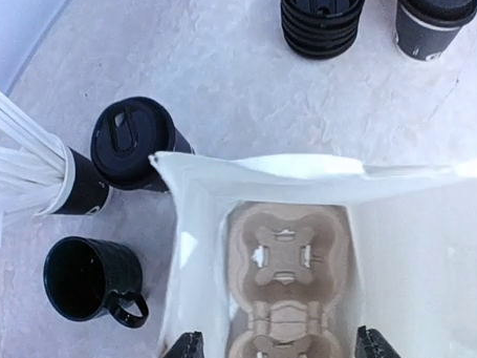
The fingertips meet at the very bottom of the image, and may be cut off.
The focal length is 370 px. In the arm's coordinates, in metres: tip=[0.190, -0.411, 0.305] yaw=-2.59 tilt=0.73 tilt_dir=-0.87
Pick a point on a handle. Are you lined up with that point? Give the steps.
Handle: at (128, 320)
Where the gripper would land if it went straight down: (317, 285)
Gap right in the picture ≈ -0.182 m
Gap up in the picture ≈ -0.035 m
Picture right, in the arm's axes = (cos(yaw), sin(yaw)) = (cos(-2.59), sin(-2.59)) = (-0.852, -0.524)
Picture up, in the arm's axes = (-sin(yaw), cos(yaw)) = (0.524, -0.852)
Move = gap right · picture right + gap up · picture up = -0.182 · (-0.852, -0.524) + (-0.035) · (0.524, -0.852) = (0.137, 0.125) m
New position = tip + move = (0.190, -0.411) + (0.137, 0.125) = (0.327, -0.286) m
Distance to move = √(0.137² + 0.125²) = 0.185 m
Lined up (within 0.02 m)? 0.185 ≥ 0.02, so no
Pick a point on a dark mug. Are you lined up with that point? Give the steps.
Dark mug: at (92, 276)
Where the gripper would land if it went straight down: (317, 285)
Gap right in the picture ≈ -0.264 m
Gap up in the picture ≈ 0.005 m
Picture right, in the arm's axes = (cos(yaw), sin(yaw)) = (cos(-2.59), sin(-2.59)) = (-0.852, -0.524)
Picture up, in the arm's axes = (-sin(yaw), cos(yaw)) = (0.524, -0.852)
Move = gap right · picture right + gap up · picture up = -0.264 · (-0.852, -0.524) + 0.005 · (0.524, -0.852) = (0.228, 0.134) m
New position = tip + move = (0.190, -0.411) + (0.228, 0.134) = (0.418, -0.277) m
Distance to move = √(0.228² + 0.134²) = 0.264 m
Lined up (within 0.02 m)? 0.264 ≥ 0.02, so no
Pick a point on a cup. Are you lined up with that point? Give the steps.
Cup: at (134, 127)
Where the gripper would land if it went straight down: (317, 285)
Gap right in the picture ≈ -0.150 m
Gap up in the picture ≈ 0.143 m
Picture right, in the arm's axes = (cos(yaw), sin(yaw)) = (cos(-2.59), sin(-2.59)) = (-0.852, -0.524)
Picture up, in the arm's axes = (-sin(yaw), cos(yaw)) = (0.524, -0.852)
Move = gap right · picture right + gap up · picture up = -0.150 · (-0.852, -0.524) + 0.143 · (0.524, -0.852) = (0.203, -0.043) m
New position = tip + move = (0.190, -0.411) + (0.203, -0.043) = (0.393, -0.454) m
Distance to move = √(0.203² + (-0.043)²) = 0.208 m
Lined up (within 0.02 m)? 0.208 ≥ 0.02, so no
